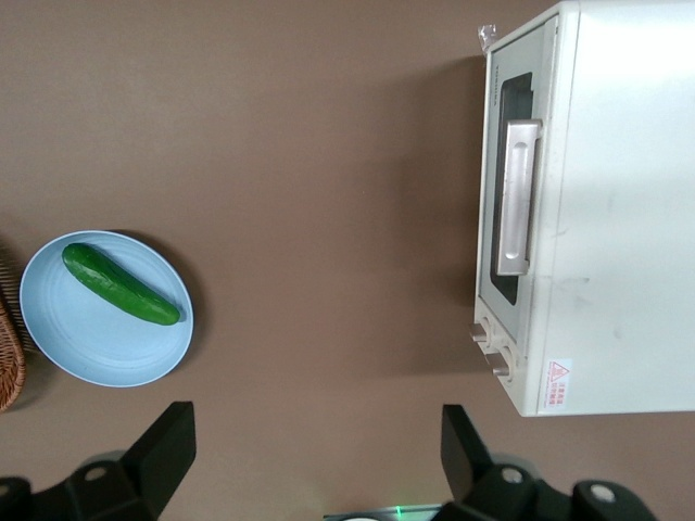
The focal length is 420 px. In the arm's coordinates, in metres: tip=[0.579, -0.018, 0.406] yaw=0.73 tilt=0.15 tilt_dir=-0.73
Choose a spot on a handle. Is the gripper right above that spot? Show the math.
Handle: pixel (522, 130)
Where the gripper would land: (340, 216)
Gap right in the picture ≈ 0.154 m
Gap up in the picture ≈ 0.100 m
Picture right, in the arm's axes = (cos(yaw), sin(yaw)) = (cos(0.73), sin(0.73)) = (0.745, 0.667)
Picture up, in the arm's axes = (-sin(yaw), cos(yaw)) = (-0.667, 0.745)
Move = gap right × picture right + gap up × picture up = 0.154 × (0.745, 0.667) + 0.100 × (-0.667, 0.745) = (0.048, 0.177) m
Goal = tip + move = (0.579, -0.018) + (0.048, 0.177) = (0.627, 0.159) m
Length of the move = √(0.048² + 0.177²) = 0.183 m
Lined up (within 0.02 m)? 0.183 ≥ 0.02, so no
